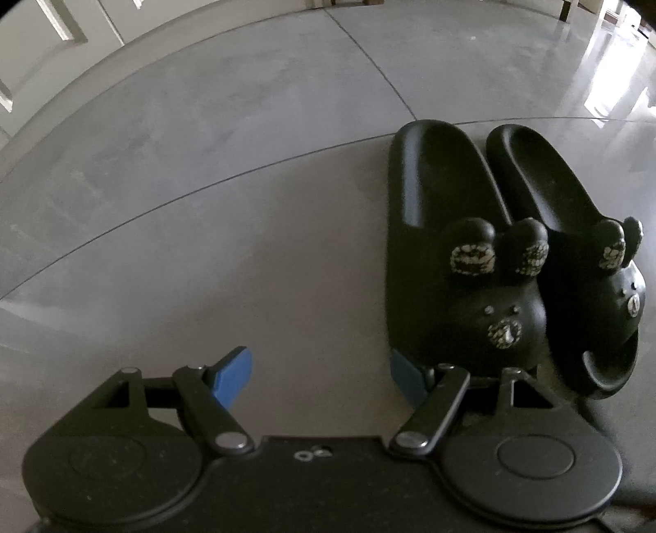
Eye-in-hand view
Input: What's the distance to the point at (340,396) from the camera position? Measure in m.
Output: 0.211 m
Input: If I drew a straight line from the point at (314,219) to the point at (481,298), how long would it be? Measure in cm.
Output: 15.2 cm
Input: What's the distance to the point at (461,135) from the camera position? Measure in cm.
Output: 24.6 cm
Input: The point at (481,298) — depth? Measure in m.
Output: 0.171 m
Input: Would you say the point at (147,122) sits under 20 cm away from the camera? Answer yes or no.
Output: no
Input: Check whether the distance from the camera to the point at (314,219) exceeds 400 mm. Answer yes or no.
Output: no
